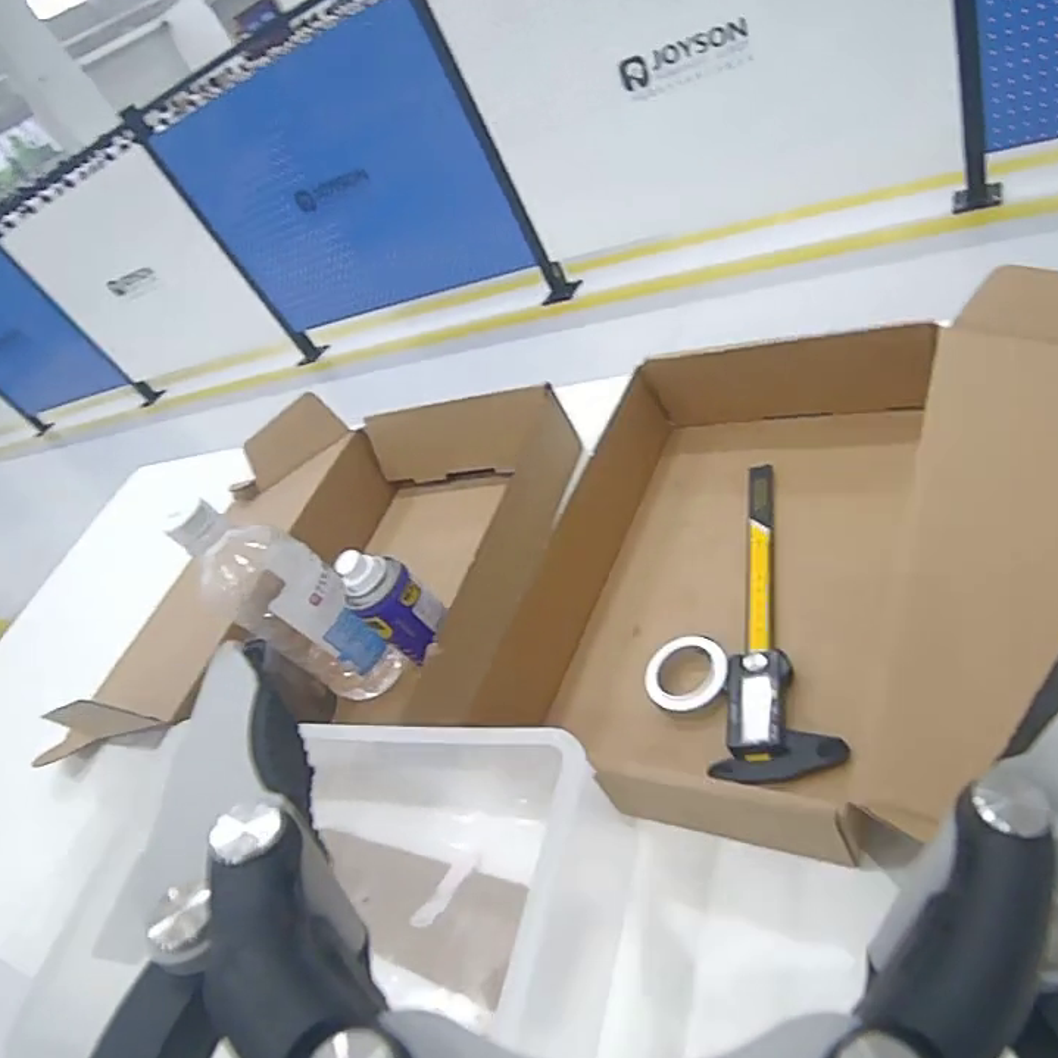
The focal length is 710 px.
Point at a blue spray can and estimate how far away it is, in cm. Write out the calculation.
Location: (380, 586)
Endpoints: (340, 554), (434, 638)
Apparent size = √((434 − 340)² + (638 − 554)²) = 126 px
True size ≈ 8.0 cm
Distance = focal length × true size ÷ apparent size = 710 × 8.0 ÷ 126 = 45.1 cm
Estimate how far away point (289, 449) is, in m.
0.716
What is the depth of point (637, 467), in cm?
53.4
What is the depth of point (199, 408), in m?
3.762
